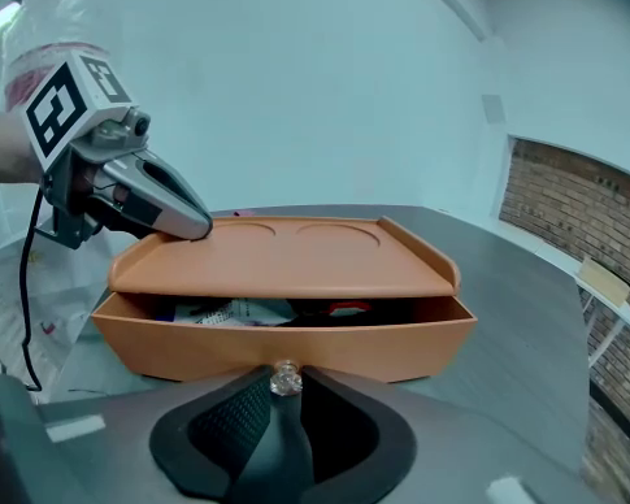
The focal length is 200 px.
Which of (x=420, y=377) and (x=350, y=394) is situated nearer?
(x=350, y=394)

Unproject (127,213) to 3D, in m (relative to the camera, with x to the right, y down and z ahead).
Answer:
(-0.146, -0.035, 0.116)

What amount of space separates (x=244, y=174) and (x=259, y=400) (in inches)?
24.32

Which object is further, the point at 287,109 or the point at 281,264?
the point at 287,109

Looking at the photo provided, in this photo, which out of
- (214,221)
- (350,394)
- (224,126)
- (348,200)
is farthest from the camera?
(348,200)

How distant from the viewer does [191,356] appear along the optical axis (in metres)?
0.092

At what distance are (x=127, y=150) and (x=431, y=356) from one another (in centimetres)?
29.6

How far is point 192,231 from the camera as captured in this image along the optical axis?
15.2cm

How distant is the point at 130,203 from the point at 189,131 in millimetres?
502

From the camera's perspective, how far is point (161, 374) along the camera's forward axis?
0.094 metres

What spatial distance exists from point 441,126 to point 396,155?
1.259 feet

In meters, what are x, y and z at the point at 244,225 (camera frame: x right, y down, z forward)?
(-0.068, -0.027, 0.184)

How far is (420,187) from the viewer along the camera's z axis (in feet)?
3.141

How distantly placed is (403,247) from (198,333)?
16.5cm

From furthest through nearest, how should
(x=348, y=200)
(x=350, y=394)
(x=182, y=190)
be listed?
(x=348, y=200), (x=182, y=190), (x=350, y=394)

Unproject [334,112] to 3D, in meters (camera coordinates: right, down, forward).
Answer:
(0.077, -0.484, 0.621)

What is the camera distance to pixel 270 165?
601 millimetres

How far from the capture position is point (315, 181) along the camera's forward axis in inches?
27.19

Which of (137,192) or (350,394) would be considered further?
(137,192)

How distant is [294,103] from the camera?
1.817ft

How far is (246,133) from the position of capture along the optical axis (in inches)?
20.81

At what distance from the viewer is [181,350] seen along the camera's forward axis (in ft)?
0.296

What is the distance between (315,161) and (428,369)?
67.7 cm
